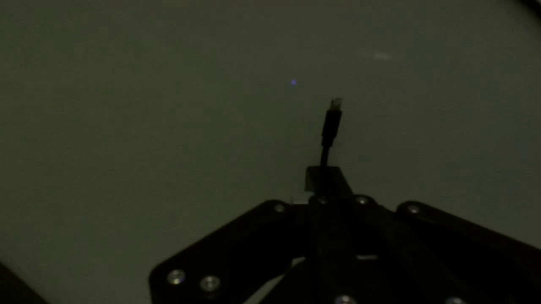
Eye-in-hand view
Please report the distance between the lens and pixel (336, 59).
about 17.1 cm
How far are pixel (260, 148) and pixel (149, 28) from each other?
about 9.7 cm
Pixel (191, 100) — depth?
about 19.0 cm
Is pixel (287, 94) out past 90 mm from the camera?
yes
